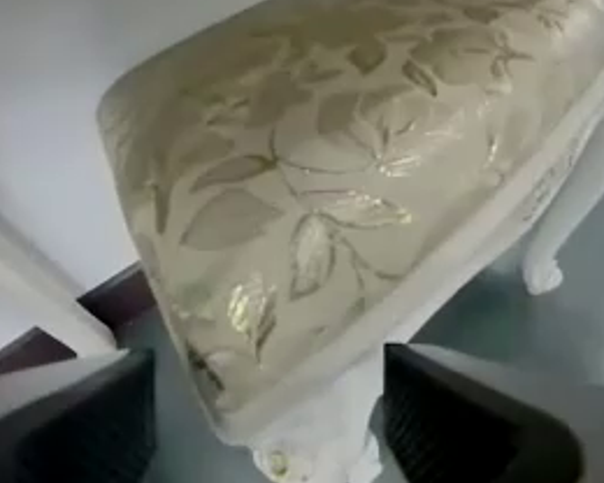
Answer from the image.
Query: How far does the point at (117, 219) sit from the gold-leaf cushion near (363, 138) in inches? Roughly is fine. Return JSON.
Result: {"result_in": 18}
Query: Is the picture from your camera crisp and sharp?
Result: No, the picture is rather soft and blurry.
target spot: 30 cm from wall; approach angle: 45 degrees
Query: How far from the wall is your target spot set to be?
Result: 30 cm
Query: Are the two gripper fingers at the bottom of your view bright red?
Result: No, the gripper fingers are black.
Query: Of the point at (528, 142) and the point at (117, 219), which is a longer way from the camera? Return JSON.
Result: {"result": "point at (117, 219)"}
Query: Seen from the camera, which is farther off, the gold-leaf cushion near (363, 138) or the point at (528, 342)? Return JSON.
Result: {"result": "point at (528, 342)"}
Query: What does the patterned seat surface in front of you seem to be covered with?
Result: It seems to be covered with a slightly shiny woven fabric.
